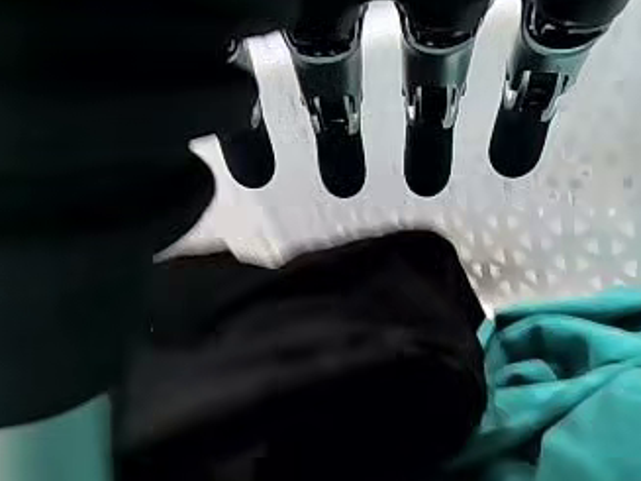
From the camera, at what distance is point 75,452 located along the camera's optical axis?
69mm

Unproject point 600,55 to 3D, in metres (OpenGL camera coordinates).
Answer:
(0.105, 0.068, -0.236)

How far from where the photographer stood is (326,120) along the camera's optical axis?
16.7 cm

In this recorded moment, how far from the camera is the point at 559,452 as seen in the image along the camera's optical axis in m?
0.146

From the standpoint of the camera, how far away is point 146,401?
0.181 meters

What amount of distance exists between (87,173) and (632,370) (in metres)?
0.156

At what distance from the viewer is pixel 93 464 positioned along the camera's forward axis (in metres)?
0.073

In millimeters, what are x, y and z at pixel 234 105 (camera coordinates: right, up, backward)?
(-9, 13, -67)

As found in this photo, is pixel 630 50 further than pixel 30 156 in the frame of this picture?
Yes

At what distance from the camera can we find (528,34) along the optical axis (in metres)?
0.123

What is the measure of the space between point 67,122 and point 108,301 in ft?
0.062

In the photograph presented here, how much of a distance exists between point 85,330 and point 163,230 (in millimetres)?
12

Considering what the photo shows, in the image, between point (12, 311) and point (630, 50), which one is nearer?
point (12, 311)

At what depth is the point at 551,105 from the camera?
15.1 centimetres

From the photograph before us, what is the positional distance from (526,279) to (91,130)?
28.2cm

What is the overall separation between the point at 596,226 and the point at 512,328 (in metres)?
0.075

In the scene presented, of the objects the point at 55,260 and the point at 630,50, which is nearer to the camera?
the point at 55,260

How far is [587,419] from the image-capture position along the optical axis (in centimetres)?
14.9

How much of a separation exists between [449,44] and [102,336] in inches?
3.24

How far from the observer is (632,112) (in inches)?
9.33

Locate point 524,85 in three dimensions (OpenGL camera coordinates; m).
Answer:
(0.047, 0.035, -0.144)
